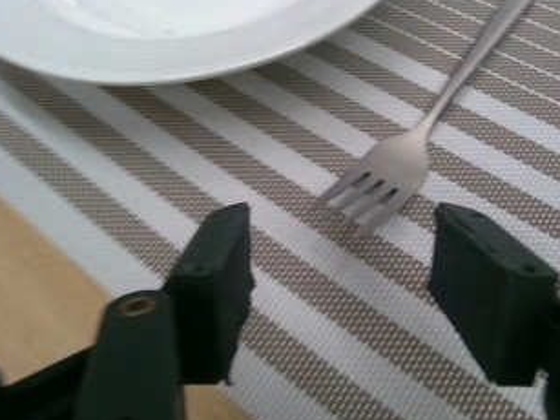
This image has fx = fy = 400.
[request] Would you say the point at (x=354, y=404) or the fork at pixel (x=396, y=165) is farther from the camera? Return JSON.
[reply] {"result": "fork at pixel (x=396, y=165)"}
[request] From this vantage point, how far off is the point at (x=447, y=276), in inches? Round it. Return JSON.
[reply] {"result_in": 3}
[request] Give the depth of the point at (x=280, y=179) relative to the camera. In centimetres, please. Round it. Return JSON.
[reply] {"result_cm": 15}
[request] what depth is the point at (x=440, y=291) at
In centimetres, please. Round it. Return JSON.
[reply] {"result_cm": 9}
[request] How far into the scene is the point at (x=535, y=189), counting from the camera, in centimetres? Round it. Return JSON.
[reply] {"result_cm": 14}
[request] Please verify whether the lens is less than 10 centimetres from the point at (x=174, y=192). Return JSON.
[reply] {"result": false}
